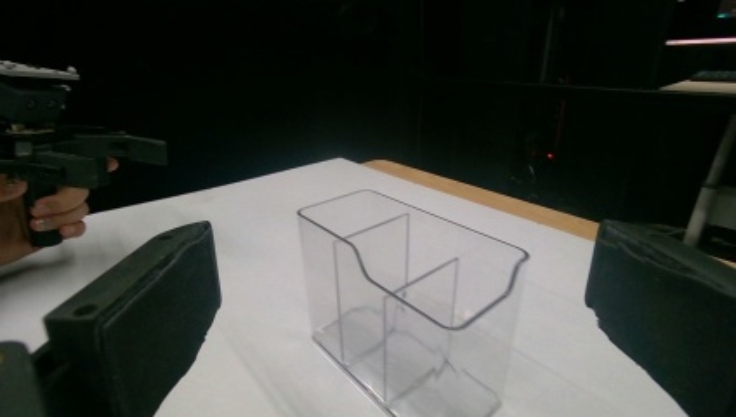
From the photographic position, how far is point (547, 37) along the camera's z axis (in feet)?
5.64

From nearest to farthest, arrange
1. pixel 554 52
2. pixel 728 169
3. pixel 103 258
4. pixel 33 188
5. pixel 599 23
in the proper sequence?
pixel 33 188, pixel 103 258, pixel 728 169, pixel 599 23, pixel 554 52

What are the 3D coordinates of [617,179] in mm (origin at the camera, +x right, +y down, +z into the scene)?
(1039, -124, 1551)

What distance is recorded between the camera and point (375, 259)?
0.786ft

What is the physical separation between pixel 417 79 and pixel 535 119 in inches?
29.87

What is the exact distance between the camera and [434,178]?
661 millimetres

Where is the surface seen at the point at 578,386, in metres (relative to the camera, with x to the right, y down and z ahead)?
(0.132, 0.110, 0.232)

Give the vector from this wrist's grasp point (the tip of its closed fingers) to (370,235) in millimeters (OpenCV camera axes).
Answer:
(-7, 7, 116)

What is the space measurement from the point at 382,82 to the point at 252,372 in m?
1.18

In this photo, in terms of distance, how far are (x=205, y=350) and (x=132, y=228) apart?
26.2 centimetres

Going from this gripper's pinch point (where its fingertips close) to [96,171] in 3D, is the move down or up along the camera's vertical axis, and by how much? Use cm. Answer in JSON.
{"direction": "up", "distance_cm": 3.7}

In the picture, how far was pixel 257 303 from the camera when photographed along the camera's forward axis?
31.7cm

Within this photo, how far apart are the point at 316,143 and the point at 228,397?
935mm

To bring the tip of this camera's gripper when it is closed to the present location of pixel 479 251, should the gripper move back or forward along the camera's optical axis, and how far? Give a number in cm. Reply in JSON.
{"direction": "forward", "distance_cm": 9.7}

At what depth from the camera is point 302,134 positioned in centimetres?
107.1

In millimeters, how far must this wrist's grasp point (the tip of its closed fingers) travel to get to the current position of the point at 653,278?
62

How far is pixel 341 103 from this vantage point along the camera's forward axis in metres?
1.15

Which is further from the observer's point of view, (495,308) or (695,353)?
(495,308)

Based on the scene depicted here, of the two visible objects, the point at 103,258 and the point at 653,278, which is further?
the point at 103,258

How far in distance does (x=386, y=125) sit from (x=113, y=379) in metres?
1.32

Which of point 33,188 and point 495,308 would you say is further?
point 33,188

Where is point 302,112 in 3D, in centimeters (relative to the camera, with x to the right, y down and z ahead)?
(-17.8, -27.4, 105.8)

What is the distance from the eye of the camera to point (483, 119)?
5.234 feet

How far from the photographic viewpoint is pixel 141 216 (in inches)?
19.22

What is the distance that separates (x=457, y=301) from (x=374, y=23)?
3.807 feet

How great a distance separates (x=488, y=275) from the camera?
0.21 m

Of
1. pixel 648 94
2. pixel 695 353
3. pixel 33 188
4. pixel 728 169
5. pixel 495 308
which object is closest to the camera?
pixel 695 353
